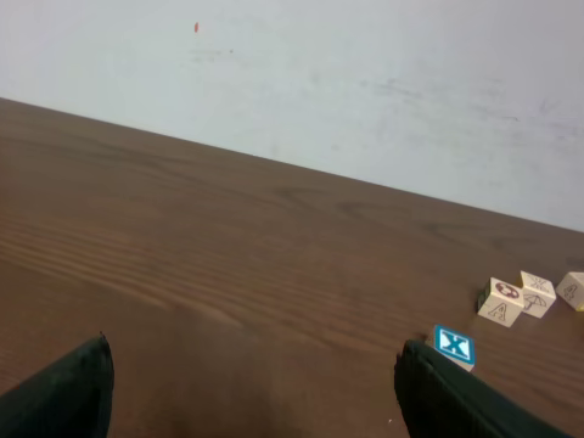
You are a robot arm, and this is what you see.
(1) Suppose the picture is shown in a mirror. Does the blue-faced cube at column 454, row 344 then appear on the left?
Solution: Yes.
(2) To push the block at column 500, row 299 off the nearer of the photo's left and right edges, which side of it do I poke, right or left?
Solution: Left.
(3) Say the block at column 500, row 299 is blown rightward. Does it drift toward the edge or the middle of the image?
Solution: The edge.
